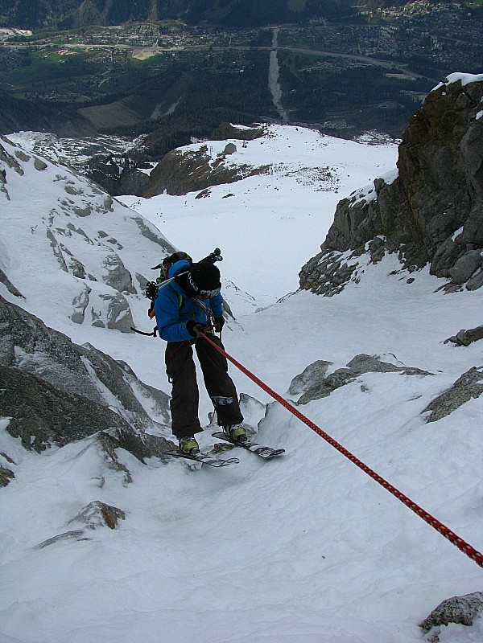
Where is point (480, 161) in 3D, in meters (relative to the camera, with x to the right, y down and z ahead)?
(6.52, -4.37, 12.88)

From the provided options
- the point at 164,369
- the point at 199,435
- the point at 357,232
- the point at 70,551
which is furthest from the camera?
the point at 357,232

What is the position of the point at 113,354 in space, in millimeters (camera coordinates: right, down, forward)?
(-2530, 647, 9383)

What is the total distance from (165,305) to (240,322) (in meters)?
12.3

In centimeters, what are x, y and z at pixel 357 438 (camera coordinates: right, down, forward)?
(114, 115, 465)

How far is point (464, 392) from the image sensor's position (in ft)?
14.0

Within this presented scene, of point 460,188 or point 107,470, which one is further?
point 460,188

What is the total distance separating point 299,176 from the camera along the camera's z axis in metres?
43.0

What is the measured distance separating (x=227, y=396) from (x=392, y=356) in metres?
3.77

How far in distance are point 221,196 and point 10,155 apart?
86.7 feet

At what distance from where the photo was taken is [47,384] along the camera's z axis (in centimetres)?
509

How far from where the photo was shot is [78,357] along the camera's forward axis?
5902mm

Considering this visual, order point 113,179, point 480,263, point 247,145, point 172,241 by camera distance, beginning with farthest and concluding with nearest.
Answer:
point 113,179, point 247,145, point 172,241, point 480,263

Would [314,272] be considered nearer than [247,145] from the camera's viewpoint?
Yes

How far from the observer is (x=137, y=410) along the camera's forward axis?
646 centimetres

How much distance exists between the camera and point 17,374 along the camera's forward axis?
15.9 ft

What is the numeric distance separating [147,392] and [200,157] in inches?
2180

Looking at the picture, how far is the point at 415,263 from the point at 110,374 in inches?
480

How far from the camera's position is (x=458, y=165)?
14.1 meters

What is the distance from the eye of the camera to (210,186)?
52.0 m

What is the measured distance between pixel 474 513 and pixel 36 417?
3.95 m

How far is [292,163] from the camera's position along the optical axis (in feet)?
159

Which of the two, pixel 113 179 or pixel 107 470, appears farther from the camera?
pixel 113 179
